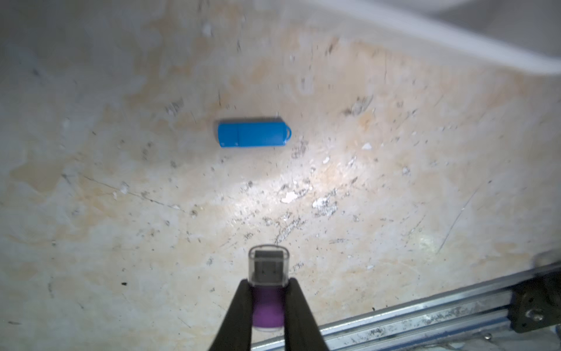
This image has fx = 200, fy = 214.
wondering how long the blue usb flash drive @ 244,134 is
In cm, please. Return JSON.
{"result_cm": 5.4}

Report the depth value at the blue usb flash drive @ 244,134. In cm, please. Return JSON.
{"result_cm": 14.4}

